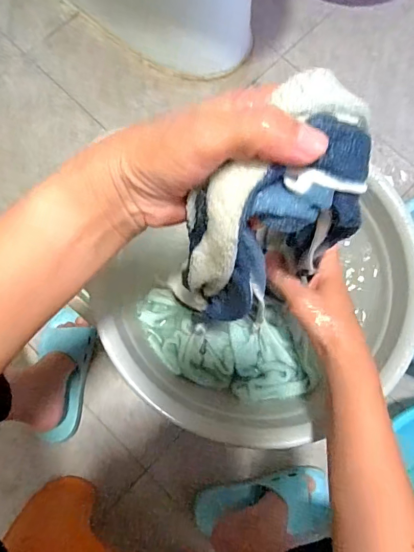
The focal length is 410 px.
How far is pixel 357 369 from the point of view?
32.8 cm

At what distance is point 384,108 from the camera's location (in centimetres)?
84.0

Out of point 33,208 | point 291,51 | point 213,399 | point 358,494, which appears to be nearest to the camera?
point 33,208

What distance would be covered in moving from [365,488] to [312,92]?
10.20 inches

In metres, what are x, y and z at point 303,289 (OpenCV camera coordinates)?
(0.085, 0.011, 0.358)

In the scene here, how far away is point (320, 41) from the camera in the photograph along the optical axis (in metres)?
0.878

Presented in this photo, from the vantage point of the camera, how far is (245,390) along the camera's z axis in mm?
437

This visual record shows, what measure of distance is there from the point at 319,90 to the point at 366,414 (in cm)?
23.6

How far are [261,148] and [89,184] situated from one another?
3.38 inches

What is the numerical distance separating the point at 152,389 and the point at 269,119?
0.958 feet

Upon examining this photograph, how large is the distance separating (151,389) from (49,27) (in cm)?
83.9

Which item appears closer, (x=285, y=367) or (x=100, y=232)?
(x=100, y=232)

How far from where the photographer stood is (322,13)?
0.898 metres

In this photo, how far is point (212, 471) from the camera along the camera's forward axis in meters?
0.689

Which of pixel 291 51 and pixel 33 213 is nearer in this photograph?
pixel 33 213

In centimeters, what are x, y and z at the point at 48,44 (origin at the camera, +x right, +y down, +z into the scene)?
(-33.2, -48.5, 85.6)

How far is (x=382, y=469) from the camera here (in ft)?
0.952

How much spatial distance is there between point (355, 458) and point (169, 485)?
465 millimetres

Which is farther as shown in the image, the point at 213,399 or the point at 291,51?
the point at 291,51

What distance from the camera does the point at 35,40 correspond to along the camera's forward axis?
86.1 centimetres

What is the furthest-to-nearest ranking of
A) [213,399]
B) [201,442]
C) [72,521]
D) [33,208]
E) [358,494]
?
1. [201,442]
2. [72,521]
3. [213,399]
4. [358,494]
5. [33,208]

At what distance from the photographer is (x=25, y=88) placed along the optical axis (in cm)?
83.2

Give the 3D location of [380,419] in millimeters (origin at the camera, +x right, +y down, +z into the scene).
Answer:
(132, 109, 311)
